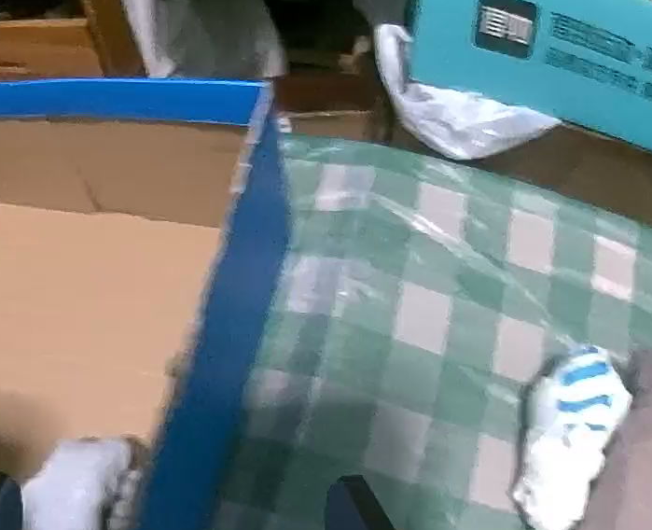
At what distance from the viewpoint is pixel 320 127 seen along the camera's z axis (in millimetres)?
696

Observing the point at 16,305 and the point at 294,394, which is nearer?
the point at 294,394

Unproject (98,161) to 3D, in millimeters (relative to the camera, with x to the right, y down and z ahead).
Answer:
(-125, -61, 304)

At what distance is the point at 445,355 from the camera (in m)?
0.302

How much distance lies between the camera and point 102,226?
34.3 cm

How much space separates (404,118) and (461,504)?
13.73 inches

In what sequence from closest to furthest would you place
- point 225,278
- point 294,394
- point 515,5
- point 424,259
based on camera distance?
point 225,278
point 294,394
point 424,259
point 515,5

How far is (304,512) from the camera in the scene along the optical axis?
0.248m

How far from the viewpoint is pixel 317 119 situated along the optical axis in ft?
2.296

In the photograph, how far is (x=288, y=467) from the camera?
25.8cm

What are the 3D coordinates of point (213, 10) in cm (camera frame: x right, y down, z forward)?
(-13.2, -34.5, 71.3)

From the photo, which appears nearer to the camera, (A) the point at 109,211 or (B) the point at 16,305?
(B) the point at 16,305

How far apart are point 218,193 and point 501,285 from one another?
0.169 m

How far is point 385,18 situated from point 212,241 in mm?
373

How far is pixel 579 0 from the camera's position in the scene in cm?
41.2

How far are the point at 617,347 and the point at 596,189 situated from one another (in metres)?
0.289

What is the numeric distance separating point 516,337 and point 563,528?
10.9 centimetres

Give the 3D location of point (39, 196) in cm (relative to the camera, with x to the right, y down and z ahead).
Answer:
(-18.4, -4.9, 34.2)

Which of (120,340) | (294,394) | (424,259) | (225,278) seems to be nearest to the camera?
(225,278)

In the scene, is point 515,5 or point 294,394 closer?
point 294,394

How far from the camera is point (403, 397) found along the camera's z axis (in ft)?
0.939

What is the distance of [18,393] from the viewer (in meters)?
0.282

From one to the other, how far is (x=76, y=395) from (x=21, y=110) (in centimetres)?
16.1
